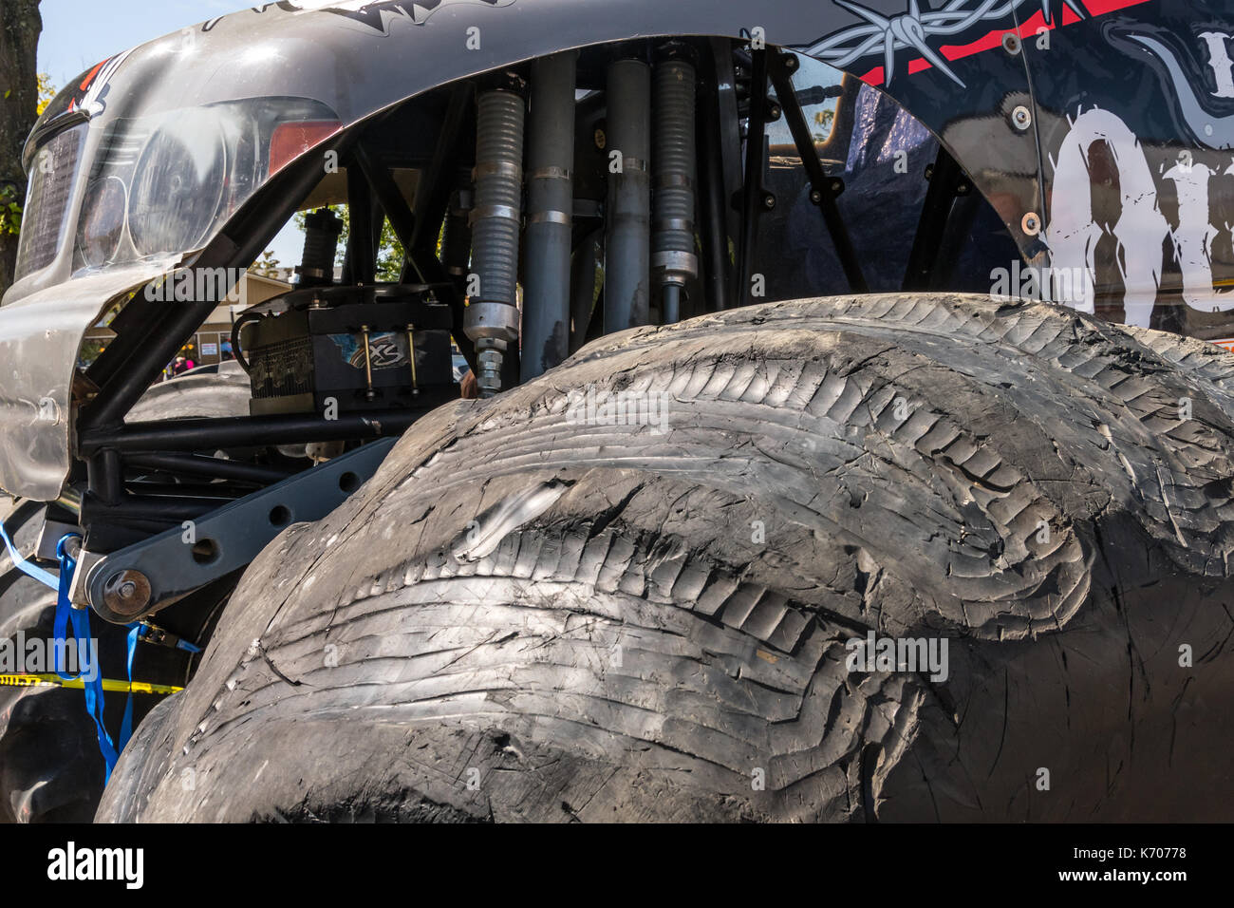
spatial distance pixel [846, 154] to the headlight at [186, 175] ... 1.5 m
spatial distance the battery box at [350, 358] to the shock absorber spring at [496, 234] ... 0.5 m
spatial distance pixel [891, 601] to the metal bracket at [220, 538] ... 1.6 m
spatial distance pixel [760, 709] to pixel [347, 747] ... 0.5 m
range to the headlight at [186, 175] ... 3.0 m
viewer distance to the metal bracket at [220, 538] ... 3.2 m
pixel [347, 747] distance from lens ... 2.1 m
